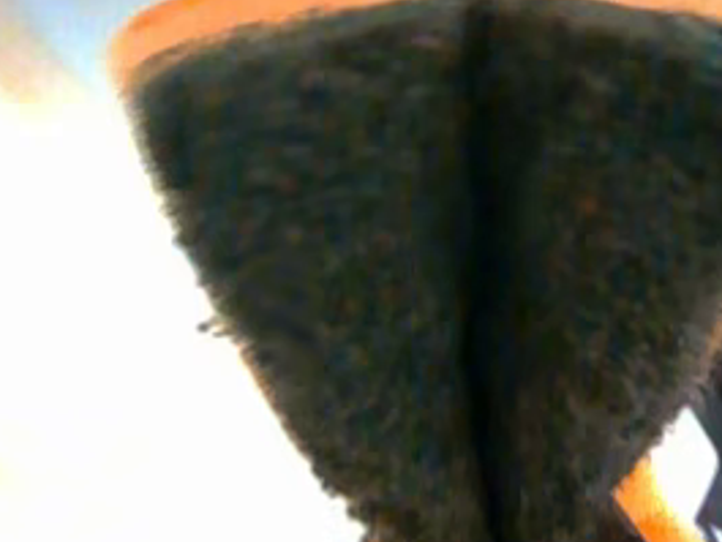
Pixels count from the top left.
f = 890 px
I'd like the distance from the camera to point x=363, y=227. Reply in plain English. Point x=363, y=227 sits 6.5 cm from the camera.
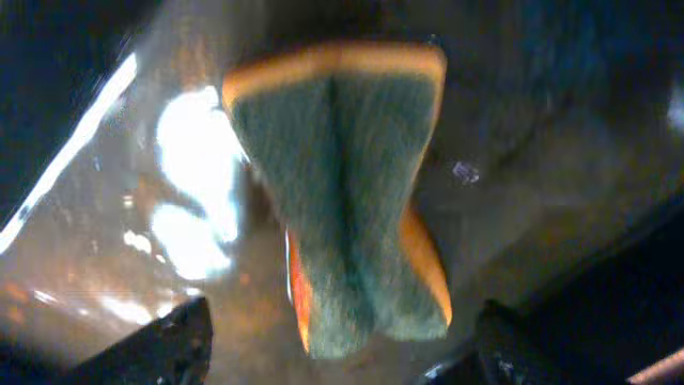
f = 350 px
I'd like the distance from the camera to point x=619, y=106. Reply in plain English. Point x=619, y=106 sits 11.0 cm from the camera.
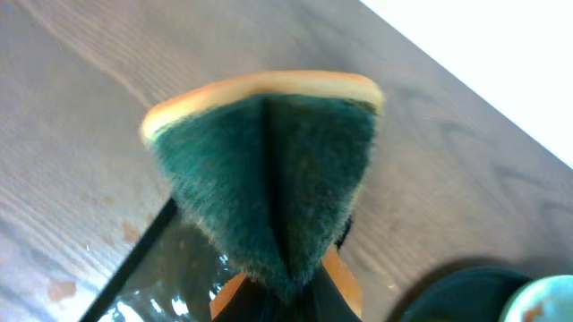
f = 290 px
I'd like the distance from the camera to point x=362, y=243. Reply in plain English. Point x=362, y=243 sits 37.7 cm from the camera.
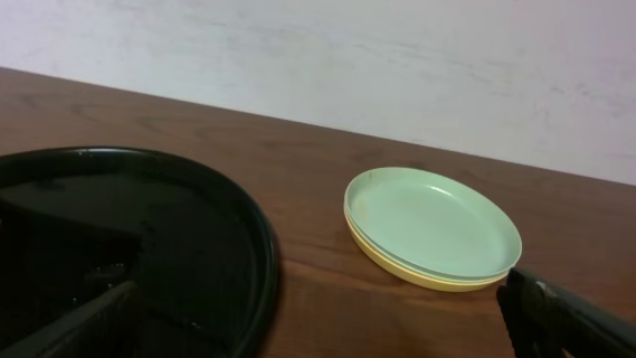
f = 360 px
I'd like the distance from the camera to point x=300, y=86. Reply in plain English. Point x=300, y=86 sits 58.8 cm from the camera.
